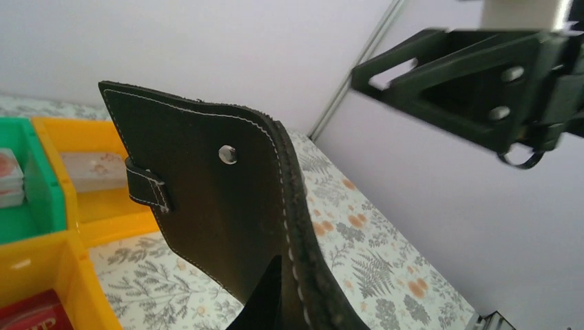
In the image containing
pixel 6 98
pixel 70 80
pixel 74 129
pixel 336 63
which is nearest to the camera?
pixel 74 129

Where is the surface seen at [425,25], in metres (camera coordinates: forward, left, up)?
(0.834, -0.375, 0.393)

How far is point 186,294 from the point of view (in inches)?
14.83

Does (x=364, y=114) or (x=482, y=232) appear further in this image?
(x=364, y=114)

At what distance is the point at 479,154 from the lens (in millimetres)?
744

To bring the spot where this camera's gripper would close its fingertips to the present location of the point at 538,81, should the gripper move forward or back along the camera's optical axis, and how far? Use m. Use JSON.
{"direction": "forward", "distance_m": 0.059}

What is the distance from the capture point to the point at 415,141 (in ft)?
2.790

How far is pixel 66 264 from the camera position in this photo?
11.06 inches

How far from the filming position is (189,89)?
26.92 inches

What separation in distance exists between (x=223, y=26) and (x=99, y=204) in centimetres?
42.7

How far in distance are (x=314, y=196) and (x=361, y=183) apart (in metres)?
0.283

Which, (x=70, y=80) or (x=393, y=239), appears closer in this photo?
(x=70, y=80)

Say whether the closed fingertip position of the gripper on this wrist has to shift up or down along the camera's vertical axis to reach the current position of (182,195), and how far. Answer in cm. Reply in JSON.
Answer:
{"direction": "up", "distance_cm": 2.0}

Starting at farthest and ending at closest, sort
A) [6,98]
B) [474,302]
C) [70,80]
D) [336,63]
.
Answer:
[336,63] → [474,302] → [70,80] → [6,98]

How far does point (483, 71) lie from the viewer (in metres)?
0.166

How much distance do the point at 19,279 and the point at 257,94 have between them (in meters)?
0.639

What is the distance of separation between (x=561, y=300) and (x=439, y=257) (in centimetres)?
25.2

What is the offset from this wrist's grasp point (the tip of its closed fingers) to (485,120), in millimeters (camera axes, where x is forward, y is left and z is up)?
(76, -109, 60)

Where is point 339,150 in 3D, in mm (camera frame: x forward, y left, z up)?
(1016, -156, 45)

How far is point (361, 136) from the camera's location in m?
0.963

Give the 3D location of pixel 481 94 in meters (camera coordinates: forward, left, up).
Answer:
(0.170, -0.108, 0.040)

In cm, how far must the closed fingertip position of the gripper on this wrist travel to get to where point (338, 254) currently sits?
53.1

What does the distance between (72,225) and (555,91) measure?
0.422 metres

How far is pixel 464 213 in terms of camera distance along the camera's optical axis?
30.15 inches

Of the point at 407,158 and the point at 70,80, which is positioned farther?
the point at 407,158

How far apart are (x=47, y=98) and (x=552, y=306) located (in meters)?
1.112

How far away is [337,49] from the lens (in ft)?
2.875
